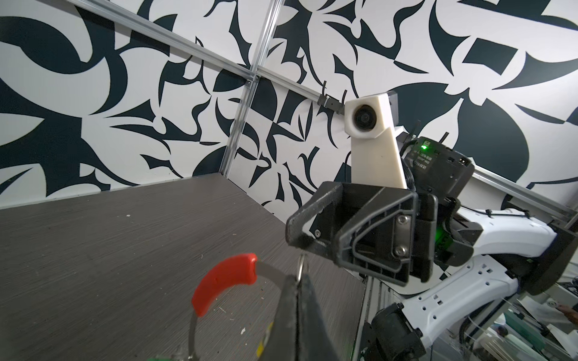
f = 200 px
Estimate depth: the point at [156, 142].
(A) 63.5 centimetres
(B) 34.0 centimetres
A
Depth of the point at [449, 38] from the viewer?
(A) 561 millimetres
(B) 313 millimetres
A
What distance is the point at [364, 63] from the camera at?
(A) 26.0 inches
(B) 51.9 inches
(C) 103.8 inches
A
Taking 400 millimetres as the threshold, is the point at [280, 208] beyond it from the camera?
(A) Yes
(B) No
A
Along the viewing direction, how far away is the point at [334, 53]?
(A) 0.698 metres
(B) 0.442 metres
A
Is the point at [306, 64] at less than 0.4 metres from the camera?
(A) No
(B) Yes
A
